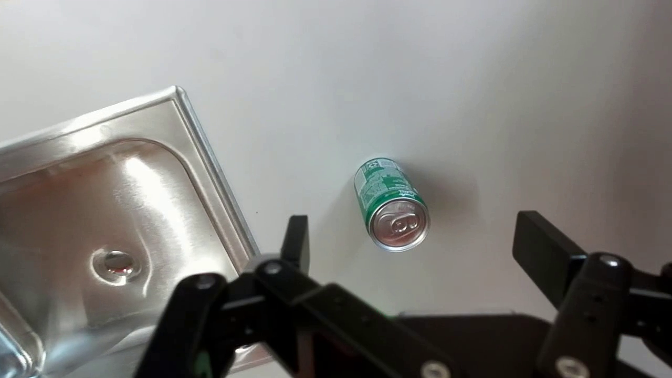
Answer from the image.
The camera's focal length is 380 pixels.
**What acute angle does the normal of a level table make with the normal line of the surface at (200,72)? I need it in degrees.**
approximately 0 degrees

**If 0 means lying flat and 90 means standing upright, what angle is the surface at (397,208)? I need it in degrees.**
approximately 7 degrees

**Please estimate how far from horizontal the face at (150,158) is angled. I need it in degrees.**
approximately 23 degrees

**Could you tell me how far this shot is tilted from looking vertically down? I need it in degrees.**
approximately 24 degrees

